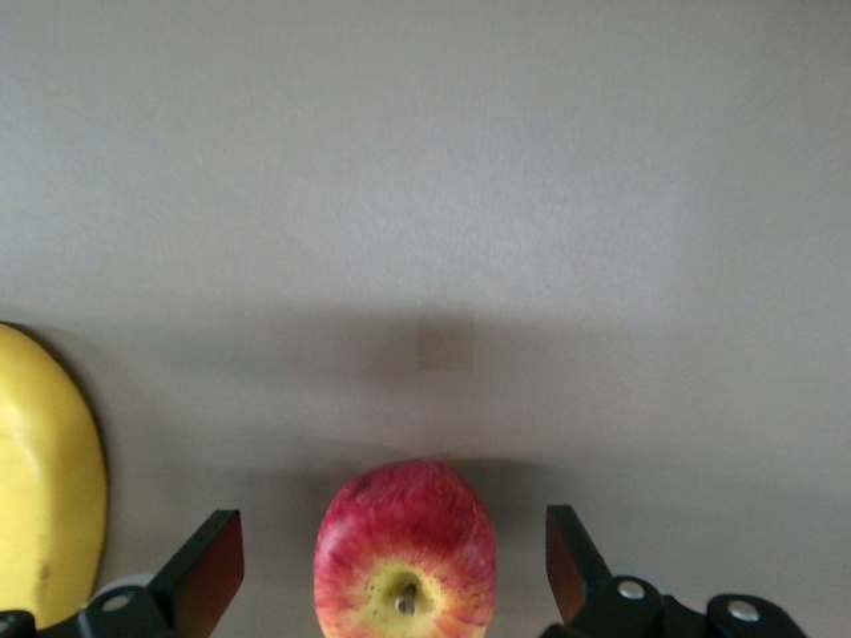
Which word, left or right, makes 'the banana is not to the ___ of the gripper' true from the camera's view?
Right

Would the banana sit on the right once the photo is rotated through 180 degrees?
Yes

